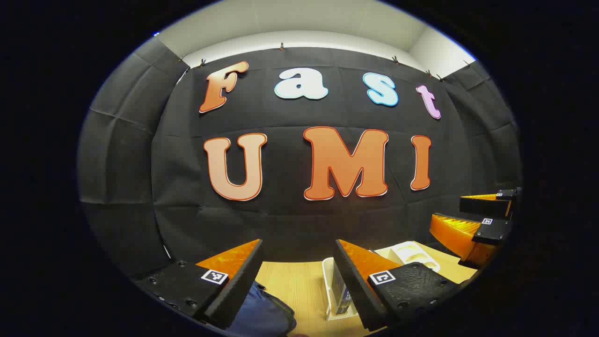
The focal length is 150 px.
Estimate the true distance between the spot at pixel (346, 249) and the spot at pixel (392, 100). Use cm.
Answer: 80.8 centimetres
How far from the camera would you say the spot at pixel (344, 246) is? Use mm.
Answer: 124 millimetres
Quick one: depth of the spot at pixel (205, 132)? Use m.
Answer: 0.615 metres
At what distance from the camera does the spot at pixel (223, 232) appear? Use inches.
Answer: 25.2 inches
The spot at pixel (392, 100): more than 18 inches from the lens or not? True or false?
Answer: True
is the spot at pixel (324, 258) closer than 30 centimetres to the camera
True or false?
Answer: False
